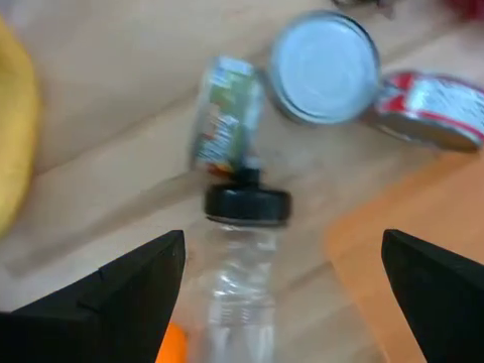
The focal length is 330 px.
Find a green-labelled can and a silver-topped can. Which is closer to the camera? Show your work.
Green-labelled can: pixel (229, 111), depth ≈ 19.8 cm
Silver-topped can: pixel (323, 66), depth ≈ 25.3 cm
Compare the depths: 19.8 < 25.3
Closer: green-labelled can
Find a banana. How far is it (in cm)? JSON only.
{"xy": [0, 120], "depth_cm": 24.5}
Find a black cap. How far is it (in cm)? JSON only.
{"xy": [248, 206], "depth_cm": 22.4}
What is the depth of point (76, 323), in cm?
5.3
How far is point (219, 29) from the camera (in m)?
0.27
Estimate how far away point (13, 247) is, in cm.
27.7
